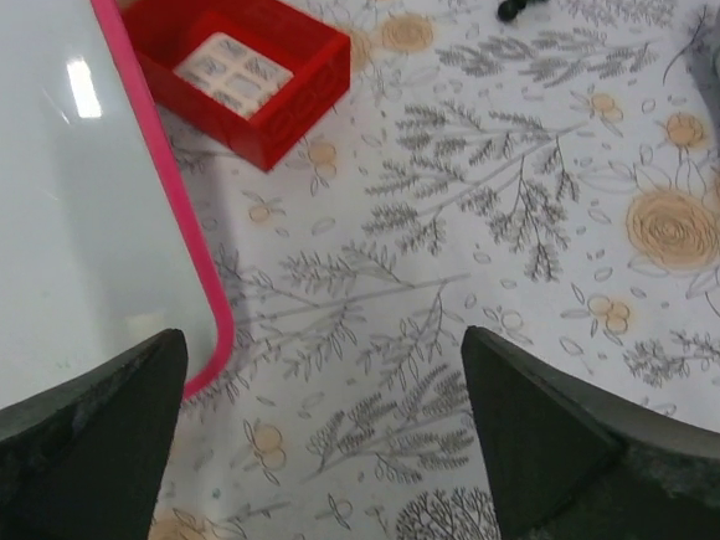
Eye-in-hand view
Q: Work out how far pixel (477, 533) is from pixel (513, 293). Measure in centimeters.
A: Around 9.2cm
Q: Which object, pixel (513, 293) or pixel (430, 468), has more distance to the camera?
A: Pixel (513, 293)
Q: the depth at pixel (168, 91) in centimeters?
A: Around 24.4cm
